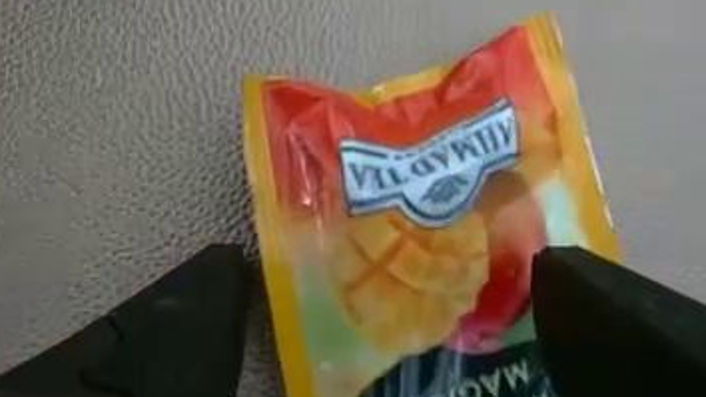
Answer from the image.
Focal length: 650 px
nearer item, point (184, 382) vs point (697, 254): point (184, 382)
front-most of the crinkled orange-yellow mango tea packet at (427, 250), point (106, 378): point (106, 378)
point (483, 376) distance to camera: 103 mm
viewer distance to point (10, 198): 98 mm
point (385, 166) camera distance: 102 mm
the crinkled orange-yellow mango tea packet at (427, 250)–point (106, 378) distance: 55 mm
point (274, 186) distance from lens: 98 mm
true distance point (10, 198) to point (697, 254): 116 mm
